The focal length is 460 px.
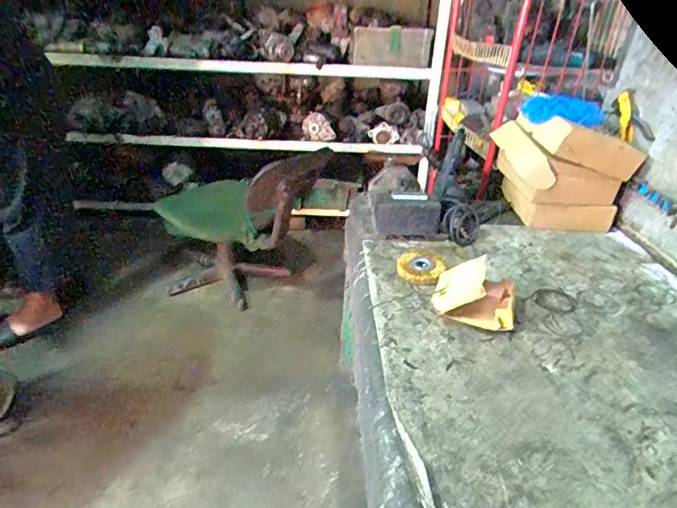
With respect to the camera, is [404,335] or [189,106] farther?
[189,106]

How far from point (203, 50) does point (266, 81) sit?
32.3cm

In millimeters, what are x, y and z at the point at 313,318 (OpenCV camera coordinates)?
(-105, 267, 1897)

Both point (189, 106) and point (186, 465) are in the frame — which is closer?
point (186, 465)

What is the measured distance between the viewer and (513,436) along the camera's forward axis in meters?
0.64

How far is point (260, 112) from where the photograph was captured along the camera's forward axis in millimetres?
2175

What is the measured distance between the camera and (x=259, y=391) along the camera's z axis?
1470 mm

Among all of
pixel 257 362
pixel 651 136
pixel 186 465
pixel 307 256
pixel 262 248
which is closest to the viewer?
pixel 651 136

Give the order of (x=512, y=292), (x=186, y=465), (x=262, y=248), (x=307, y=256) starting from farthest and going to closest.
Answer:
(x=307, y=256) > (x=262, y=248) > (x=186, y=465) > (x=512, y=292)

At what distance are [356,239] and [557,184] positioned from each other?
50.2 cm

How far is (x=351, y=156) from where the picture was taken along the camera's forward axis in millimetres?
2088

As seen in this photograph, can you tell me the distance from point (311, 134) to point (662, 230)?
4.557 feet

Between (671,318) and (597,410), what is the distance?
349mm

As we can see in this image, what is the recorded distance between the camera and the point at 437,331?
828mm

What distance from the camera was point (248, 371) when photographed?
61.78 inches

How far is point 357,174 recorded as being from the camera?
2.16m

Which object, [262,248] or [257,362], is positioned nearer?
[257,362]

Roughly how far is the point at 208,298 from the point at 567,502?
5.168 feet

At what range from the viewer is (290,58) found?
197.7cm

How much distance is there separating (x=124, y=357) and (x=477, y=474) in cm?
136.5

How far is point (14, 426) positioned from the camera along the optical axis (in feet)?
4.28

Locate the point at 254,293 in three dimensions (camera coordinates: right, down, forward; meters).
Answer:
(-0.349, 0.163, 1.919)

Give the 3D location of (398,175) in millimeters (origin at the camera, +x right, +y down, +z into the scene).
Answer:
(165, -217, 1271)
